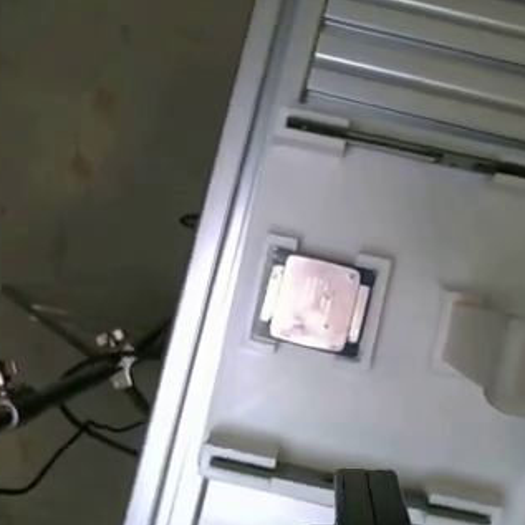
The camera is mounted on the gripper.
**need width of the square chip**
5.1 cm.

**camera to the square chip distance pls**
31.6 cm.

